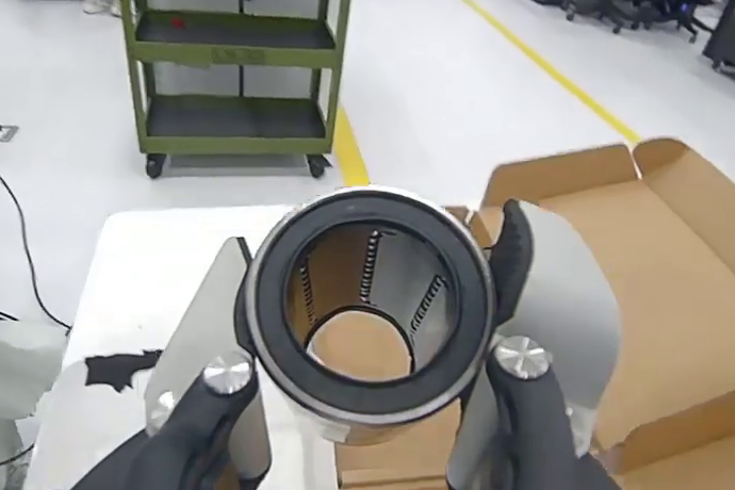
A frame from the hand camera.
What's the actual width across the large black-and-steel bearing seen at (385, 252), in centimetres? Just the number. 4.8
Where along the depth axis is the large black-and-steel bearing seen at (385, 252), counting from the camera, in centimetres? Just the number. 11.6
